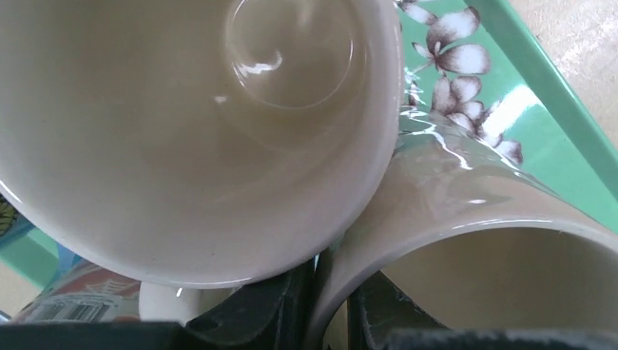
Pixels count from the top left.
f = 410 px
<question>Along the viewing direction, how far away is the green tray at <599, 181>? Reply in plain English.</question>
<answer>Depth: 8.4 in.</answer>
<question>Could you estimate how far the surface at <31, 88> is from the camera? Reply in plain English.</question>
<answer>Estimated at 4.0 in.</answer>
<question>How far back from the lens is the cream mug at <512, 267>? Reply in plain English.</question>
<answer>Around 5.5 in.</answer>
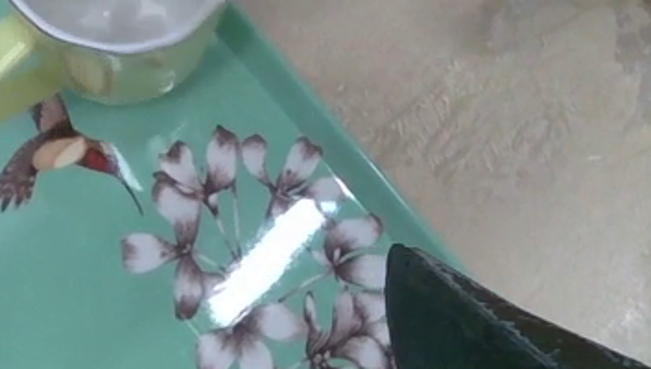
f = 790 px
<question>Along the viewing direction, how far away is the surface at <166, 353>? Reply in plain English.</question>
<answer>Depth: 13.0 in.</answer>
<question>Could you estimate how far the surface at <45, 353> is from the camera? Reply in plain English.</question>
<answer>Estimated at 12.7 in.</answer>
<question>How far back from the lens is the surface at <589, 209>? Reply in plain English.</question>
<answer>Around 15.0 in.</answer>
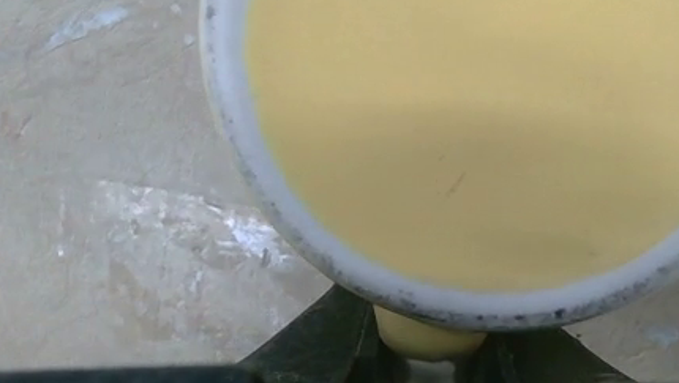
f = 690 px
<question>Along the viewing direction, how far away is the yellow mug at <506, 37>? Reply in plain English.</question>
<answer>Depth: 2.6 in.</answer>
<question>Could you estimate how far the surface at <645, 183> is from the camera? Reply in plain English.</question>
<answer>Estimated at 2.5 in.</answer>
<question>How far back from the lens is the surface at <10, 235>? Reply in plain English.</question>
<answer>Around 7.9 in.</answer>
